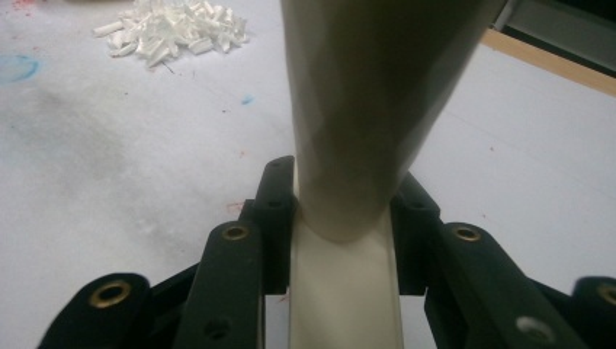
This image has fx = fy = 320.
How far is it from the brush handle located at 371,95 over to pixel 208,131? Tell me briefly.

Measured in 3D, the distance from the brush handle located at 371,95 to pixel 208,131 is 0.212 m.

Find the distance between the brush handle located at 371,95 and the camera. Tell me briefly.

Measured from the camera, the brush handle located at 371,95 is 0.051 m away.

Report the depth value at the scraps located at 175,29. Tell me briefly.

The scraps located at 175,29 appears at a camera distance of 0.296 m.

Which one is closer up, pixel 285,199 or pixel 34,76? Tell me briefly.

The nearer to the camera, of pixel 285,199 and pixel 34,76, is pixel 285,199.

